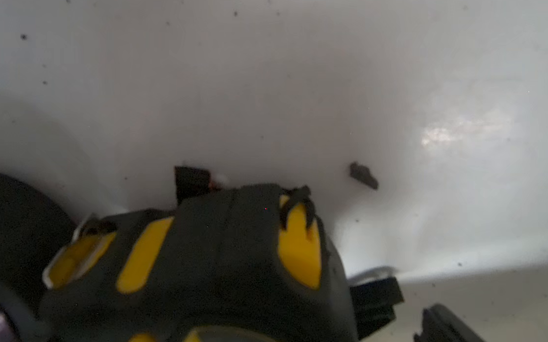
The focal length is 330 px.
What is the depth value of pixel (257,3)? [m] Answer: 0.071
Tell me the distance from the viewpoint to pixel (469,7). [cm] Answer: 7.0
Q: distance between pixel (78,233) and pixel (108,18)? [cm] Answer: 5.9
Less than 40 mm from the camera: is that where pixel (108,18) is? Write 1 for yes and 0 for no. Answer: 0
